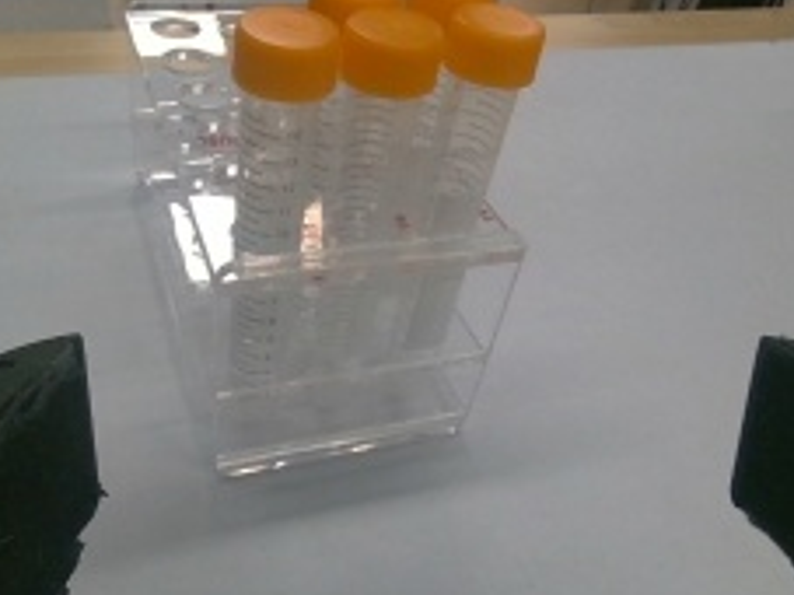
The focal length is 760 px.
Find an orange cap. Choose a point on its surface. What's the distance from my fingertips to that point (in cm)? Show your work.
Where the fingertips would meet: pixel (402, 374), depth ≈ 11.2 cm
Orange cap: pixel (288, 40), depth ≈ 14.5 cm
Ahead = object depth - fingertip depth = 14.5 - 11.2 = 3.3 cm
Right of the fingertips ≈ -1.9 cm
Down from the fingertips ≈ -6.3 cm
Total distance = √(ahead² + right² + down²) = √(3.3² + (-1.9)² + (-6.3)²) = 7.4 cm
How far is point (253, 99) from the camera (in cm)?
15.1
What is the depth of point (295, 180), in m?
0.168
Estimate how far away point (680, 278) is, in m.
0.313
